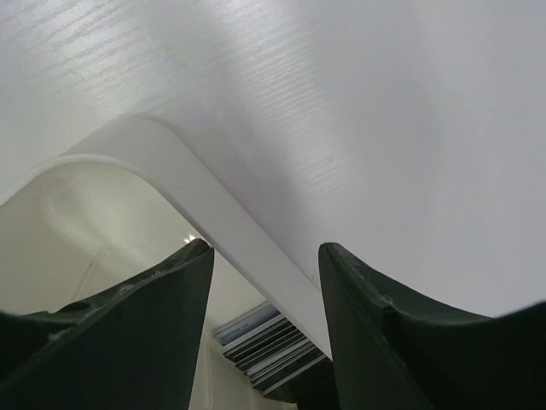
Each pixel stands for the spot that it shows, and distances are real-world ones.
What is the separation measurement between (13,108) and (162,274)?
15.3 centimetres

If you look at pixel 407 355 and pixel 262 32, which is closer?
pixel 407 355

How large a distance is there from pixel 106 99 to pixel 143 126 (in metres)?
0.030

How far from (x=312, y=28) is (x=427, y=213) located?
0.156 m

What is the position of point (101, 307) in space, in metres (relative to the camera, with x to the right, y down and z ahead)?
(-0.036, 0.022, 0.070)

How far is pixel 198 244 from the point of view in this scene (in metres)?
0.128

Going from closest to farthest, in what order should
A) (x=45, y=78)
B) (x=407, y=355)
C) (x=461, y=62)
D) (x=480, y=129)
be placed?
1. (x=407, y=355)
2. (x=45, y=78)
3. (x=461, y=62)
4. (x=480, y=129)

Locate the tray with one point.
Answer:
(183, 175)

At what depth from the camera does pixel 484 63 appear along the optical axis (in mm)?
204

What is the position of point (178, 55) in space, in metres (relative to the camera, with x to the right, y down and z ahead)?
(-0.049, -0.078, 0.177)

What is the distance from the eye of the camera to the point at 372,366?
0.070 m

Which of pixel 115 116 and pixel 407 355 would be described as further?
pixel 115 116

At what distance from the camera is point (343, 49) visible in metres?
0.188

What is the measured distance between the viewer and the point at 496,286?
0.300 m

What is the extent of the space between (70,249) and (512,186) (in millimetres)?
310

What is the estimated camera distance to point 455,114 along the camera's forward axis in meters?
0.217

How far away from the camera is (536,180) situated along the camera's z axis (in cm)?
25.2

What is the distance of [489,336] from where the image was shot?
3.9cm
